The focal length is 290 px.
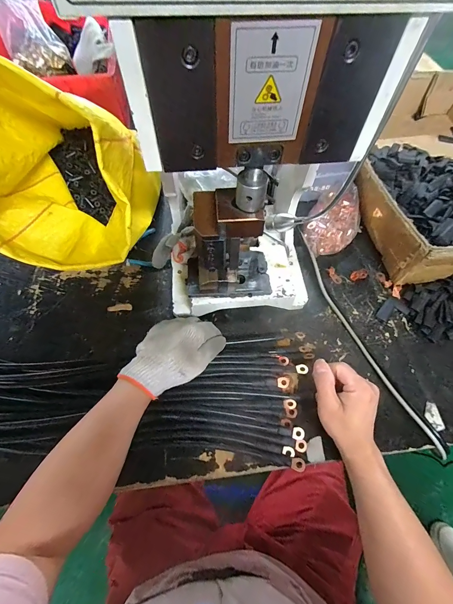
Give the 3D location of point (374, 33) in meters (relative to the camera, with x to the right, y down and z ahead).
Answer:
(0.102, -0.185, 0.199)

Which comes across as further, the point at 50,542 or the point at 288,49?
the point at 50,542

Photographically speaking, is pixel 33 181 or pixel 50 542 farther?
pixel 33 181

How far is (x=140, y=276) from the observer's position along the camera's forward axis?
1.802 ft

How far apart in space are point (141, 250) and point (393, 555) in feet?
1.980

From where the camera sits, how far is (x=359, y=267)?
561 millimetres

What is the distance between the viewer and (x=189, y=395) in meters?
0.423

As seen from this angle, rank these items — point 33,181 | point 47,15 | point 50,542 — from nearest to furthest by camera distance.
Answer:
point 50,542 → point 33,181 → point 47,15

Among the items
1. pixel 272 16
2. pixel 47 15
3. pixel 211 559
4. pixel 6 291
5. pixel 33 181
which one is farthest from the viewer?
pixel 47 15

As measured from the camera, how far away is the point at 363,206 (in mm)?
587

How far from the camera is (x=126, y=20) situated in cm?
17.8

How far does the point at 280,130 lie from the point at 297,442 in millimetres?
382

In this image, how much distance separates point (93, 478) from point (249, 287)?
1.078 ft

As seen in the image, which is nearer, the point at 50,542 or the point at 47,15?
the point at 50,542

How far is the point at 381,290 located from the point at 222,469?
1.338 feet

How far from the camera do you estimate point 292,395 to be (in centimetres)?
43.1

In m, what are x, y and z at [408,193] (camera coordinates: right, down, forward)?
(0.381, -0.228, 0.605)

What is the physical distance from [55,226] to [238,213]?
29.2 centimetres

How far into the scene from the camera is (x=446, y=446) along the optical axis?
1.340 ft

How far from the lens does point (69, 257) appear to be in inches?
18.34

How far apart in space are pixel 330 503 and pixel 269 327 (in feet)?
1.145

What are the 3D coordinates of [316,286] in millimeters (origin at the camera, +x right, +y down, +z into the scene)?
(169, -30, 541)

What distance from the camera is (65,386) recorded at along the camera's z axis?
0.436 m
